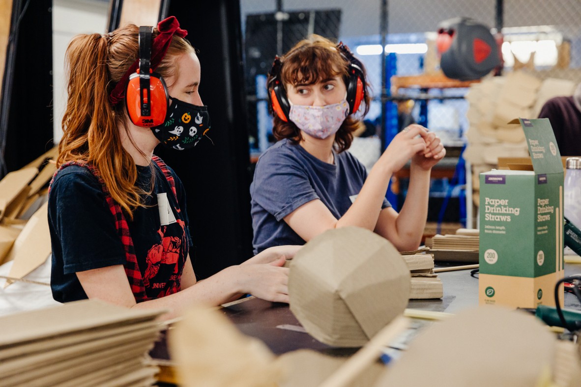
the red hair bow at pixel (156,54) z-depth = 143 centimeters
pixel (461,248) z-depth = 166 centimeters
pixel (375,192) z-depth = 163 centimeters
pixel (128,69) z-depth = 143 centimeters
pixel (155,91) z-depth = 141 centimeters
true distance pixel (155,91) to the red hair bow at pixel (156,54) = 7 centimeters
